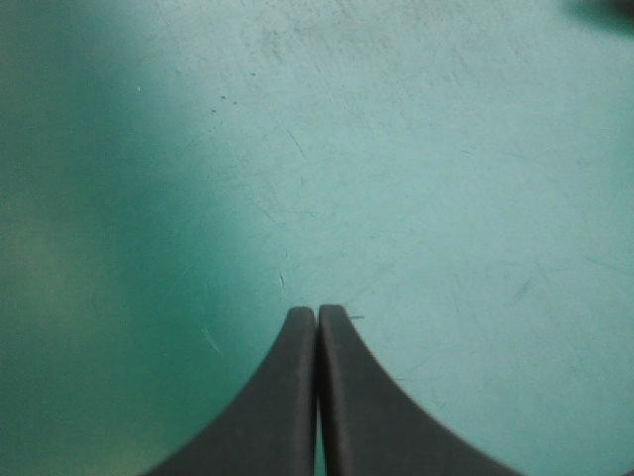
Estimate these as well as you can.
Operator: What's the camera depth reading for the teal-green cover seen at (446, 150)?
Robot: 33.2 cm
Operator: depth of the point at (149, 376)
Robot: 27.5 cm
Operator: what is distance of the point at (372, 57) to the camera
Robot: 36.7 cm
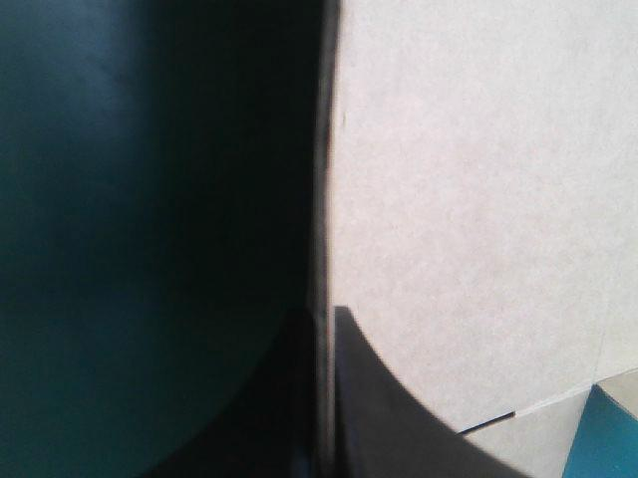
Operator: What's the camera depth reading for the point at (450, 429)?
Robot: 6.9 cm
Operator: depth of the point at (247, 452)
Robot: 6.4 cm
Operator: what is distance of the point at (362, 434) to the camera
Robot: 6.8 cm
